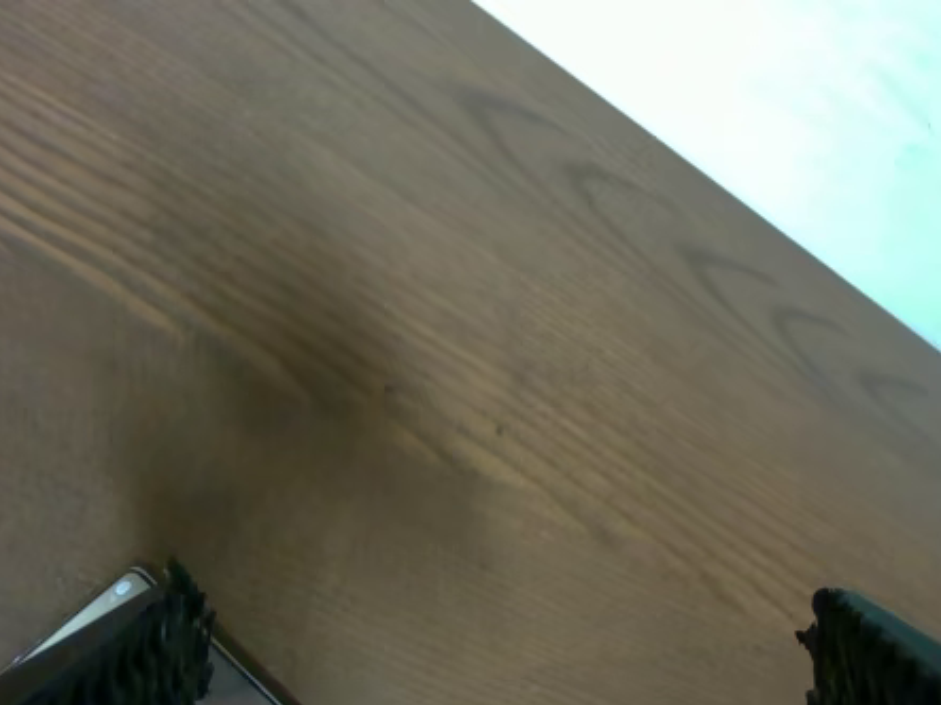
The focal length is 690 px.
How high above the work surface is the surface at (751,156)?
1.3 inches
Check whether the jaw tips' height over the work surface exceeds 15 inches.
no
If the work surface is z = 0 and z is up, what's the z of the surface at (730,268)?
0.0 inches
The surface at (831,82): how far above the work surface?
4.5 inches
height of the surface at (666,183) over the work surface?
0.0 inches
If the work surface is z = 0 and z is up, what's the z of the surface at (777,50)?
4.2 inches
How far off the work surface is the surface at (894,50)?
6.2 inches
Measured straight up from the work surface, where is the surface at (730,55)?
3.3 inches
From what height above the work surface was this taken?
11.9 inches
